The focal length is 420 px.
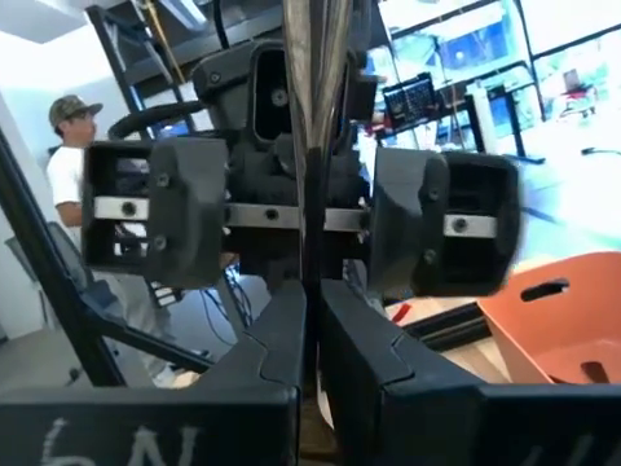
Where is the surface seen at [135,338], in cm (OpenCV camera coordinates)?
(-25.6, 15.4, 59.5)

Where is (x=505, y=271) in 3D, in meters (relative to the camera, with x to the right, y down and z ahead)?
(0.081, 0.016, 0.181)

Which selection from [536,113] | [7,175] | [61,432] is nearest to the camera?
[61,432]

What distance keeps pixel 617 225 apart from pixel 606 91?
8.166 ft

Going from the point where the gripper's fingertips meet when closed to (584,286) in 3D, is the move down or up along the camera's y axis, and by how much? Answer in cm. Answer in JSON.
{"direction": "down", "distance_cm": 4.9}

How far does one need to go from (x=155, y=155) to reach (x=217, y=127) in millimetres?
102

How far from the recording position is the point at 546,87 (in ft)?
14.27

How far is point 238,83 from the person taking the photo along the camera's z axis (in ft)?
0.79

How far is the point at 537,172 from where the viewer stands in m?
4.02

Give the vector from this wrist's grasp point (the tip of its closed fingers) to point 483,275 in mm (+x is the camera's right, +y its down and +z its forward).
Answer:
(71, 0, 74)

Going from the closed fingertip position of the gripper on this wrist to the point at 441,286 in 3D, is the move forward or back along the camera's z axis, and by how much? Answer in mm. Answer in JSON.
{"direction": "forward", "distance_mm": 63}

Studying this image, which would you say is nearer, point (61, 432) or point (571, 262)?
point (61, 432)

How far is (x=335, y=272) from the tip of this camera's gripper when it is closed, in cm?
7.9

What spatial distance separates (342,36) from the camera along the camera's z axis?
9.9 cm

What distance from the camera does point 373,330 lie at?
0.08 meters

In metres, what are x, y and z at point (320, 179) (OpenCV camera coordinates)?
(0.002, -0.013, 0.102)

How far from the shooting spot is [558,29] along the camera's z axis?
13.839ft

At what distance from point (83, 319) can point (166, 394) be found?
639 mm

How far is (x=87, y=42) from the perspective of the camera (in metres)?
3.65

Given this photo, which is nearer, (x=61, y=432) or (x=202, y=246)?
(x=61, y=432)

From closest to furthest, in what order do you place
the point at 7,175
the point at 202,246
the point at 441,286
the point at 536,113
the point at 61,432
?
the point at 61,432 < the point at 202,246 < the point at 441,286 < the point at 7,175 < the point at 536,113

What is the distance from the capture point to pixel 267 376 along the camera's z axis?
0.06 metres

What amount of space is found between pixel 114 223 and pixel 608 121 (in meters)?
5.35

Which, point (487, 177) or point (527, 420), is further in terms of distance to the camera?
point (487, 177)

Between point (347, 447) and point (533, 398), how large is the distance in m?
0.05

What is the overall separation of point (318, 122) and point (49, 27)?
456.7cm

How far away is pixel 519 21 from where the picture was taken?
4254 millimetres
